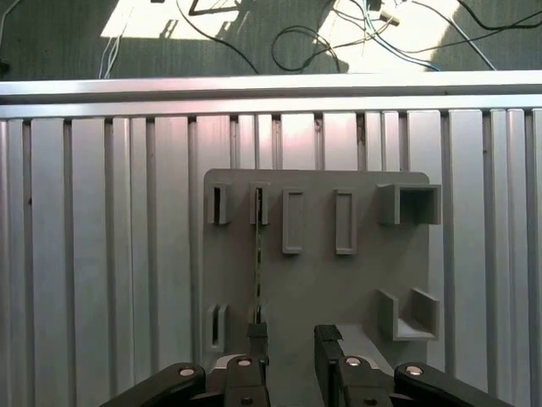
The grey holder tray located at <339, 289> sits twelve inches from the camera.
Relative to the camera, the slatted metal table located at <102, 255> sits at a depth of twelve inches.
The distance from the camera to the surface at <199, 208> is twelve inches.
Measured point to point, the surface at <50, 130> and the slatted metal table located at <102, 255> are five inches apart.
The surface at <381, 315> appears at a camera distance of twelve inches.
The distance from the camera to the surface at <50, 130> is twelve inches.
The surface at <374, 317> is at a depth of twelve inches.
